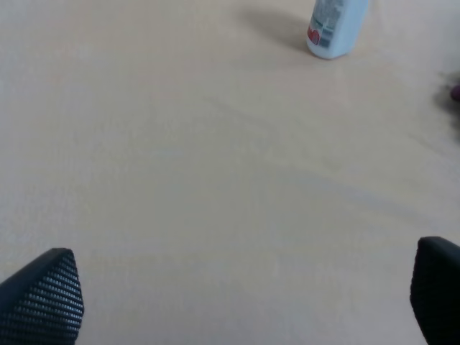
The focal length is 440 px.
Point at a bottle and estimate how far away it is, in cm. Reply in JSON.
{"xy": [336, 23], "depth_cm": 49.0}
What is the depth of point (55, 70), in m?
0.488
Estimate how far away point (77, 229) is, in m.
0.388
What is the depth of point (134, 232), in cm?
39.0
